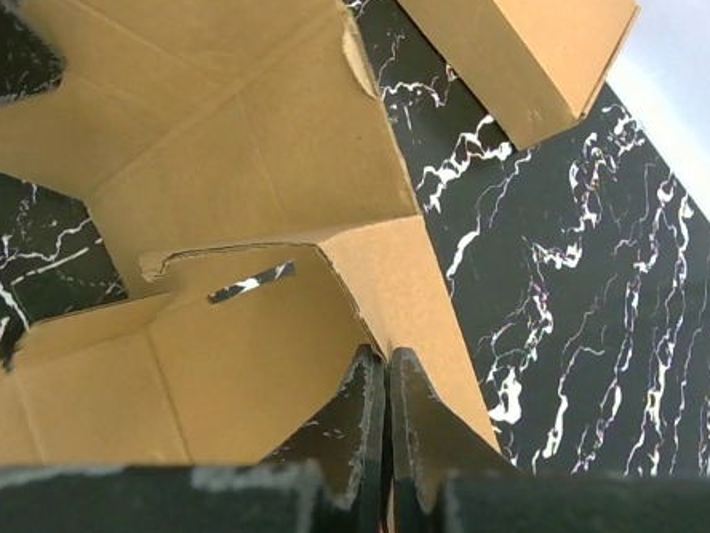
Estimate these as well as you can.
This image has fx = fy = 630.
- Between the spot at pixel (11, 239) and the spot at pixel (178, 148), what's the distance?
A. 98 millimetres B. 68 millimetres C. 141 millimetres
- A
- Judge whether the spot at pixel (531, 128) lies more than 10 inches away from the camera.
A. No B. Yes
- B
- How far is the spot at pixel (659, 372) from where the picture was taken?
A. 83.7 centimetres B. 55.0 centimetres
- B
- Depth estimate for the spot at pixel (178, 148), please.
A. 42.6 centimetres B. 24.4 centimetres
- B
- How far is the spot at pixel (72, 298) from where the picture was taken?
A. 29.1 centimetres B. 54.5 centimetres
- A
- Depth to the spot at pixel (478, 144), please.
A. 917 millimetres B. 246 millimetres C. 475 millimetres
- C
